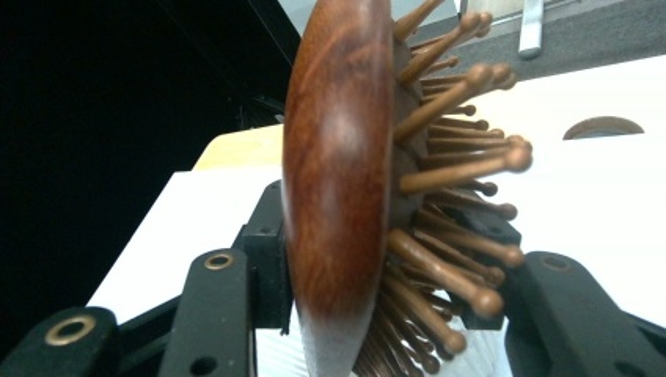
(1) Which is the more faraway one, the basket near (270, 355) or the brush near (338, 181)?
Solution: the basket
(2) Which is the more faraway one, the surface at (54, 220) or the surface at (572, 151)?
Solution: the surface at (54, 220)
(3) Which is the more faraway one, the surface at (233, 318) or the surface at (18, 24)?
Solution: the surface at (18, 24)
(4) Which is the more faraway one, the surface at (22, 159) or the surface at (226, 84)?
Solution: the surface at (226, 84)
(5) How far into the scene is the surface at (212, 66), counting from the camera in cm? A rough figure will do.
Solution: 133 centimeters
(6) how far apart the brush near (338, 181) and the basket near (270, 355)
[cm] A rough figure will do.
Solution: 26 centimeters
